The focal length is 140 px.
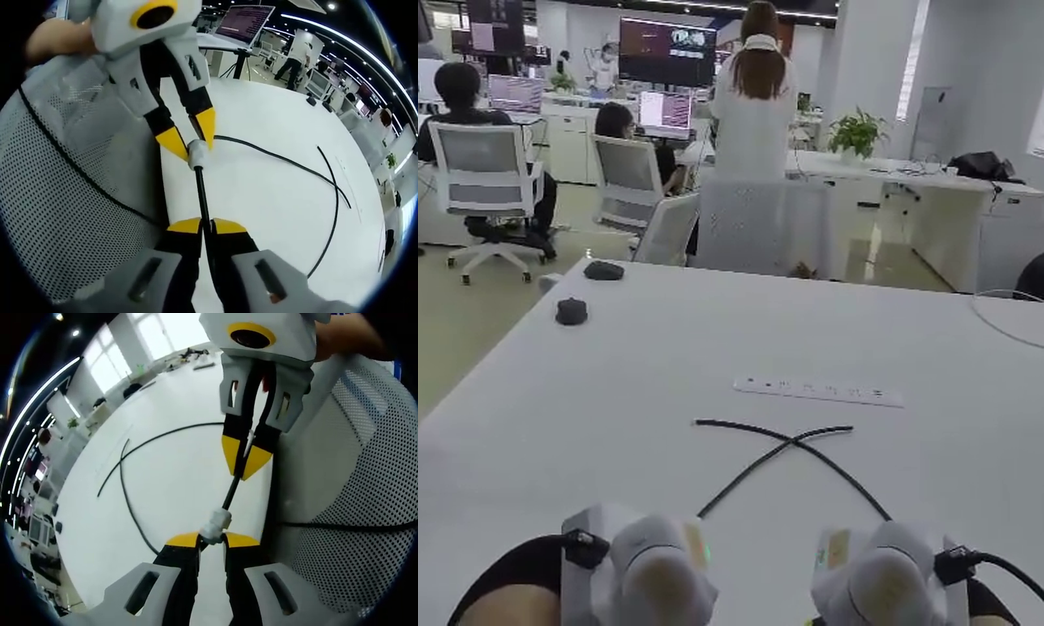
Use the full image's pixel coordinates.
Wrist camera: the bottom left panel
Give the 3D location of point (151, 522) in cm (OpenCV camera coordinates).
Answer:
(-11.6, 10.1, 24.0)

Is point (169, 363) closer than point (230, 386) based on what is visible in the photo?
No

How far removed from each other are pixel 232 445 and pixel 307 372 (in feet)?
0.33

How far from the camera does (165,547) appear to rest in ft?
0.26

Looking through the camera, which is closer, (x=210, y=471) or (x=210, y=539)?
(x=210, y=539)

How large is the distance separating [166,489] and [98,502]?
27.4cm

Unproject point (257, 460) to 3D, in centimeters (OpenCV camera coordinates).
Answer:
(4.4, -1.0, 12.6)

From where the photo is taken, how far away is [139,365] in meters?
1.88

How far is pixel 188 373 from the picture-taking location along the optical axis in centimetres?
81.6

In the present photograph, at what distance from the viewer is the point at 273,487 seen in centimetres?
21.6

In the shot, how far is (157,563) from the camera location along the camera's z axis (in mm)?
63

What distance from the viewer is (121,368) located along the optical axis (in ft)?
6.53

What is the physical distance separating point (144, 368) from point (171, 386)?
2.19m

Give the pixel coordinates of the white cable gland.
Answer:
[214,523]

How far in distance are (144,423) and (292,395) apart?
550 mm

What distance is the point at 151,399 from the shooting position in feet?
2.18

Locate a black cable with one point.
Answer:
(128, 503)

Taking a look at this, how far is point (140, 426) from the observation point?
492mm

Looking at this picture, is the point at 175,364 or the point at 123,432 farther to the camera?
the point at 175,364
